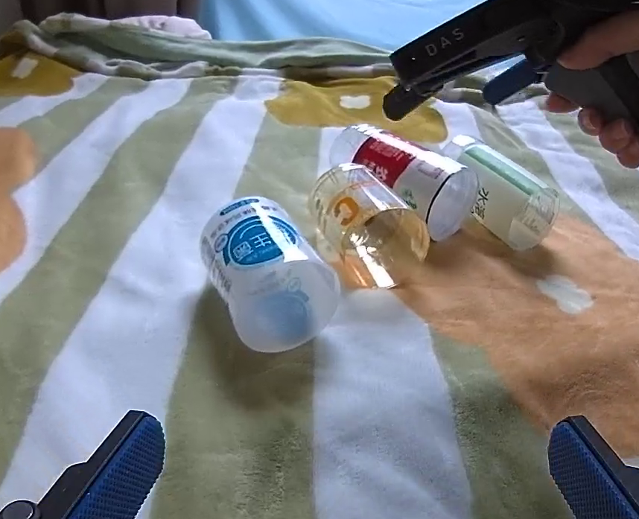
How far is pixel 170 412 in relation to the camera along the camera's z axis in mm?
197

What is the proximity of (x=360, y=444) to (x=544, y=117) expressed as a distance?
2.037 ft

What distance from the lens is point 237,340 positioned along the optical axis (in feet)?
0.801

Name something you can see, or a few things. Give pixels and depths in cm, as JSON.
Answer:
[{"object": "orange-label cup", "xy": [369, 227], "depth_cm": 29.5}, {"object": "red-label cup", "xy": [407, 178], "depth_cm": 34.2}, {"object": "blanket", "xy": [506, 462], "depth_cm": 18.6}, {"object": "blue-label cup", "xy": [270, 276], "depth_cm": 22.2}, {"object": "green-label cup", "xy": [502, 199], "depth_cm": 34.1}]

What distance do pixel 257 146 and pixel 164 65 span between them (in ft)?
1.127

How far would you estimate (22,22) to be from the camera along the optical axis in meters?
0.604

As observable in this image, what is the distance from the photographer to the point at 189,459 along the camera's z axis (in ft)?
0.581

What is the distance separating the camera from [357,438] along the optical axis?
0.195m

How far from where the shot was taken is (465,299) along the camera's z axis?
293mm

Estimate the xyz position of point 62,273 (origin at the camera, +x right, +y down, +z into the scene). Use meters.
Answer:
(-0.178, 0.007, 0.281)

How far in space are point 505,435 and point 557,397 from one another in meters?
0.046

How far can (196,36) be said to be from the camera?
2.394 ft

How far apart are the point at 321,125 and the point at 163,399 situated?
16.04 inches

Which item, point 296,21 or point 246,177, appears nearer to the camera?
point 246,177

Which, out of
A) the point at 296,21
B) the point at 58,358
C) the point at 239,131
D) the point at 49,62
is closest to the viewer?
the point at 58,358

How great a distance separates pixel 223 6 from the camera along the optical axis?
106.2 centimetres

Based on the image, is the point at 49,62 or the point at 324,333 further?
the point at 49,62

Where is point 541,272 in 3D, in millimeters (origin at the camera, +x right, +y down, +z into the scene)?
(172, 9, 329)
